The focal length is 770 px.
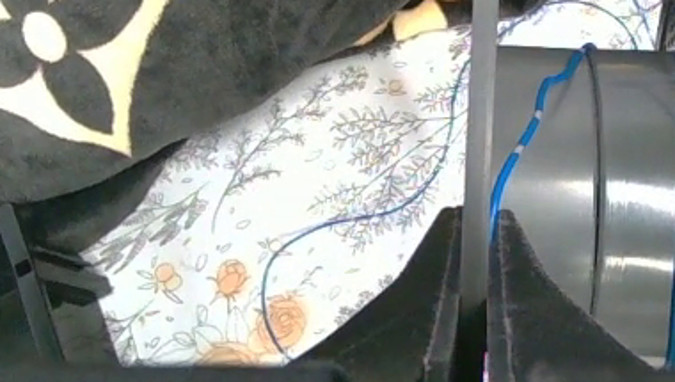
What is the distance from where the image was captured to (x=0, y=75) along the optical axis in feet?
1.273

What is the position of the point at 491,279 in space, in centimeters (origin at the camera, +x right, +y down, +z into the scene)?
(2.1, 1.2, 10.5)

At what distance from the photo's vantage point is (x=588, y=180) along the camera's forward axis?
5.97 inches

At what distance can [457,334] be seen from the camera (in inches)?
3.52

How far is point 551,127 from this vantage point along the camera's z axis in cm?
15.6

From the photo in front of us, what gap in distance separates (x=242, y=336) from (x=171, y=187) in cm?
9.9

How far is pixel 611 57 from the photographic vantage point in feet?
0.544

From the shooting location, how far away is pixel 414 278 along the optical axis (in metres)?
0.107

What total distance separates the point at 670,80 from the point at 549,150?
0.033m

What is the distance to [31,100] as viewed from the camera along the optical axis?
393 mm

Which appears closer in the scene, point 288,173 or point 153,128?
point 153,128

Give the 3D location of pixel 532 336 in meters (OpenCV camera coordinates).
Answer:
(0.022, 0.016, 0.084)

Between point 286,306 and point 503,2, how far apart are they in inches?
8.55

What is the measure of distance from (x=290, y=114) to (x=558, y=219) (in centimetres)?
33.4

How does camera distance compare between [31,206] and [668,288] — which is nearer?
[668,288]

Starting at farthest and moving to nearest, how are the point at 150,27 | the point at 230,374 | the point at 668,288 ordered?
the point at 150,27 > the point at 668,288 > the point at 230,374

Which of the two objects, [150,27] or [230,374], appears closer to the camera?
[230,374]

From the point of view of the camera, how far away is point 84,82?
38.6cm

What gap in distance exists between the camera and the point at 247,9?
370mm

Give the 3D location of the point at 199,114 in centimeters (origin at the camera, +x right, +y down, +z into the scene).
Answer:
(-7.0, -4.1, 42.0)

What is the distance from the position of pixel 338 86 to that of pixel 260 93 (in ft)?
0.224

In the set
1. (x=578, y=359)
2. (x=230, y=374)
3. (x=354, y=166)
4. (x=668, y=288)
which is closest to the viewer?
(x=230, y=374)

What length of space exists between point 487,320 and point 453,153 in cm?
35.8
